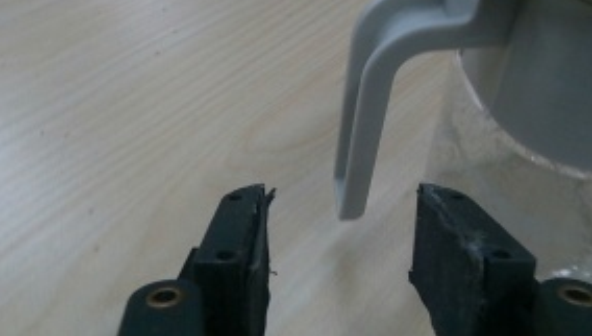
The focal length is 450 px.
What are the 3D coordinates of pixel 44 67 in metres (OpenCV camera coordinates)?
(-0.146, -0.058, 0.268)

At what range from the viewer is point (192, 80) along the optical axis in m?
0.253

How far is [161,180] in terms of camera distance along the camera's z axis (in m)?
0.200

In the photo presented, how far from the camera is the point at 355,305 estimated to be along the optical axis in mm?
155

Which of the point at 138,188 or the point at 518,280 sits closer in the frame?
the point at 518,280

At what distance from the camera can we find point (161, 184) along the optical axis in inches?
7.83

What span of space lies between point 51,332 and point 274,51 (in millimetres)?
184

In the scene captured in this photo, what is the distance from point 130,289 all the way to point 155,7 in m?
0.218

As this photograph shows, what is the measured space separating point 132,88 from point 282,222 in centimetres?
12.5

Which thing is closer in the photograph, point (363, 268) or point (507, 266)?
point (507, 266)

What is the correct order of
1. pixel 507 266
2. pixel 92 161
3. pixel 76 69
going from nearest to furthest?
pixel 507 266
pixel 92 161
pixel 76 69

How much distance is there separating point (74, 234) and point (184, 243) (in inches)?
1.81

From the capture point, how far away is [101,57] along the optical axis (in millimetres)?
273

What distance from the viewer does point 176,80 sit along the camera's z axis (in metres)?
0.253

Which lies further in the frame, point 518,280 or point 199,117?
point 199,117

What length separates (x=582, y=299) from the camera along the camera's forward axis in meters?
0.065

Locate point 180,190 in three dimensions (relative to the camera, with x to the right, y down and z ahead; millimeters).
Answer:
(-50, 10, 196)

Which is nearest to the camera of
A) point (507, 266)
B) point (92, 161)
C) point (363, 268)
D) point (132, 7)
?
point (507, 266)

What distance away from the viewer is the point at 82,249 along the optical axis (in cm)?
17.7

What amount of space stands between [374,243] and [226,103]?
11.1 cm

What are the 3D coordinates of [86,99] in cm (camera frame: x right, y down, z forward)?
(-11.1, -3.6, 24.5)

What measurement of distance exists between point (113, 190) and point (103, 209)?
1.1 centimetres

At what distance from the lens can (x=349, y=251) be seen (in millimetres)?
170
